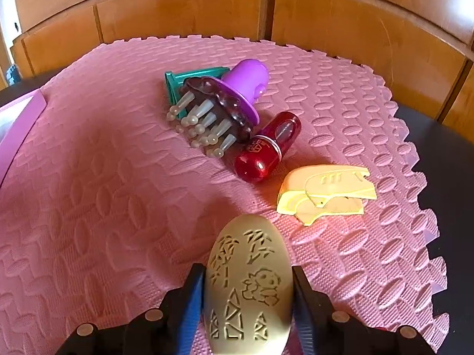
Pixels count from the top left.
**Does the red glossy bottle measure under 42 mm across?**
Yes

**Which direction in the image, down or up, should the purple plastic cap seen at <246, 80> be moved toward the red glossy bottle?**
down

